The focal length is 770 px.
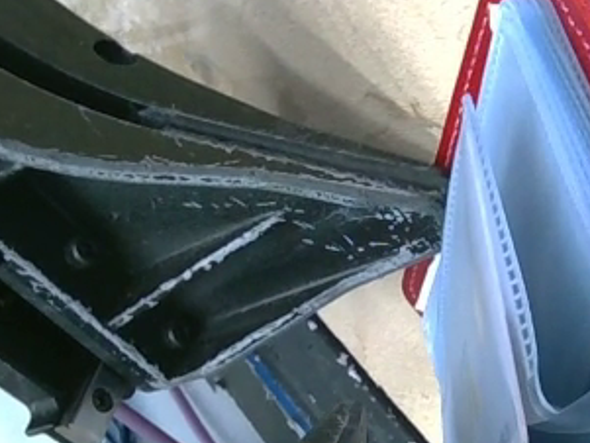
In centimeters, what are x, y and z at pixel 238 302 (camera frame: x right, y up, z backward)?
(-1.3, -1.9, -18.4)

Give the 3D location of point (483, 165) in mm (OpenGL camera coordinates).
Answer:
(30, 9, -122)

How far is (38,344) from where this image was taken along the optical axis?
0.607ft

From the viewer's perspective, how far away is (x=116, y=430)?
0.668 meters

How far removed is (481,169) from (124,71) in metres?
0.085

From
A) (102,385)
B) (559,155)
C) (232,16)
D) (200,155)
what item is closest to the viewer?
(559,155)

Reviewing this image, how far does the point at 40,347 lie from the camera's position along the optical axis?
0.605ft

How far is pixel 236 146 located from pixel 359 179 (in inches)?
1.02

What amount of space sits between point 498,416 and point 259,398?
0.232 m

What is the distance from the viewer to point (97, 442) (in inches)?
7.24

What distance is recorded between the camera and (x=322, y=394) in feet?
0.921

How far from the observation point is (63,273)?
0.565 feet

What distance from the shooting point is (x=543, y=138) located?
0.389ft

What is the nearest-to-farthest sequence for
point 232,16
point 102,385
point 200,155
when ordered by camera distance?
point 200,155, point 102,385, point 232,16

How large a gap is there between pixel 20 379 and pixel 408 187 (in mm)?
96

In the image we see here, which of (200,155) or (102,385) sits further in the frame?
(102,385)

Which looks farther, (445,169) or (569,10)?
(445,169)

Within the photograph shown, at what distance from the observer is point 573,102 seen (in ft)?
0.379

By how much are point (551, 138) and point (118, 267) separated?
10.4 centimetres

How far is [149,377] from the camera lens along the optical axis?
0.187 m

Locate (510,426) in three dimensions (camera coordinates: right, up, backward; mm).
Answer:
(31, -29, -106)

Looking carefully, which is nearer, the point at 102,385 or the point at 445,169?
the point at 445,169

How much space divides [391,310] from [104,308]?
81 millimetres
